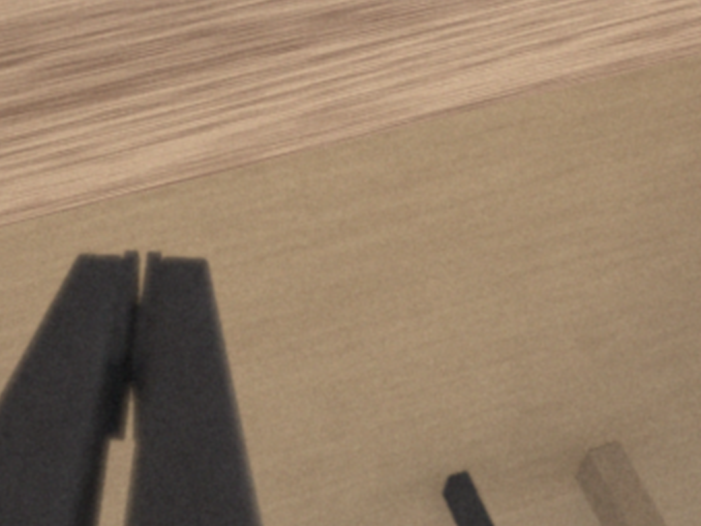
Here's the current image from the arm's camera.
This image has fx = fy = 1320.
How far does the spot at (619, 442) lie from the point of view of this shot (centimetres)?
277.3
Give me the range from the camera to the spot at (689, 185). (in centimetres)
202.7
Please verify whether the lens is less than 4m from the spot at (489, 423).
yes
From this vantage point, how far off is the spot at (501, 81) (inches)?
16.7
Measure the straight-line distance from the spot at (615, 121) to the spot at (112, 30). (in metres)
1.530
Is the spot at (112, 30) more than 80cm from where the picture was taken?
no
